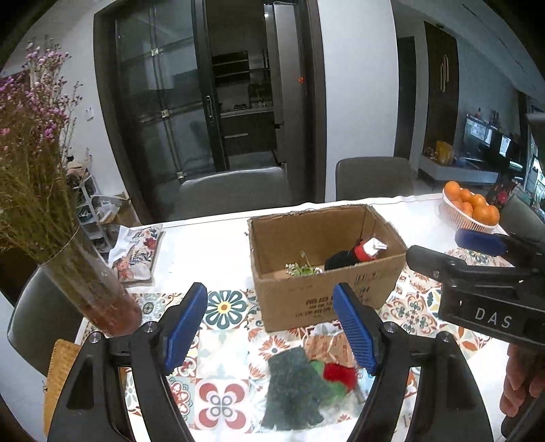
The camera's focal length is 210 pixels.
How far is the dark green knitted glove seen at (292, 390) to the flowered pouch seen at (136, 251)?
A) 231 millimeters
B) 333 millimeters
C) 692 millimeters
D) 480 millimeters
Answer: D
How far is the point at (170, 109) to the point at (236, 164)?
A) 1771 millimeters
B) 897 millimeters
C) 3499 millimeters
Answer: A
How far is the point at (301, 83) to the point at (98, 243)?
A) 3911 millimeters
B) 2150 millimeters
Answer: B
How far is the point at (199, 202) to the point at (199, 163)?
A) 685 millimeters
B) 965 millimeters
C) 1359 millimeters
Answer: B
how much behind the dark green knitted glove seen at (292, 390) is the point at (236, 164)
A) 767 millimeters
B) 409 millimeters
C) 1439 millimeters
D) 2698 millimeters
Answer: D
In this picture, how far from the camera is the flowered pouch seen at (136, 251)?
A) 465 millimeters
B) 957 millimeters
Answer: A
